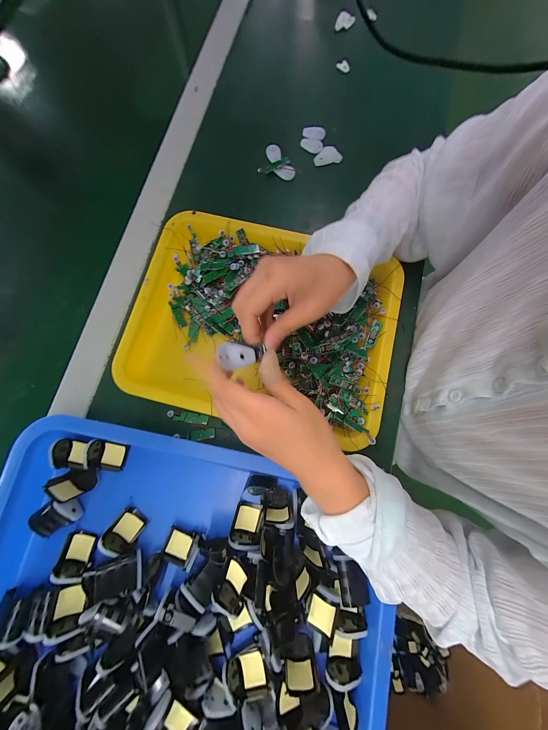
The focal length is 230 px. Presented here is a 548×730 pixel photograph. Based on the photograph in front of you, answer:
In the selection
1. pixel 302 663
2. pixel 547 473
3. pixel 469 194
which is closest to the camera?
pixel 547 473

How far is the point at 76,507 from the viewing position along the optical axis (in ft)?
0.904

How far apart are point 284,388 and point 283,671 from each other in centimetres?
29.5

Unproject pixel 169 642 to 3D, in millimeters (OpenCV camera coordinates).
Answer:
(-105, 279, 234)

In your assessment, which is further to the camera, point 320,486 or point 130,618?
point 130,618

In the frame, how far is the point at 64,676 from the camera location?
244 mm

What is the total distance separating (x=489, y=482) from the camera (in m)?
0.202

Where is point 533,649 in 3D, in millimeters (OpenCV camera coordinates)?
(174, 191, 157)

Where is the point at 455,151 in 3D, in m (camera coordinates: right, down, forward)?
(0.167, -0.197, 0.215)

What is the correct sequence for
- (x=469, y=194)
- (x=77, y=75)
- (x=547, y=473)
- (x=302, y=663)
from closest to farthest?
(x=547, y=473) → (x=469, y=194) → (x=302, y=663) → (x=77, y=75)

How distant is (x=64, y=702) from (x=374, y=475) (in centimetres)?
39.2

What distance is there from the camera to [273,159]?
379 millimetres

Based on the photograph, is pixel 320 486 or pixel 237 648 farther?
pixel 237 648

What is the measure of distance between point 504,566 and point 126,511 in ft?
1.209

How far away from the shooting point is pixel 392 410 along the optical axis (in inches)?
12.00

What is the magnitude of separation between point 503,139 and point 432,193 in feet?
0.198

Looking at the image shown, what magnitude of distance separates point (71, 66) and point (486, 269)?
4.930ft

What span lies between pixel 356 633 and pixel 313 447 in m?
0.218

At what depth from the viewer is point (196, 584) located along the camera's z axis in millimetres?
250

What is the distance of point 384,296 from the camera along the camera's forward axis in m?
0.305

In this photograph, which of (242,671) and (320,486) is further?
(242,671)

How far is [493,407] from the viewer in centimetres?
19.4

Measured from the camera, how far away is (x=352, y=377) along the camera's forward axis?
0.939 feet
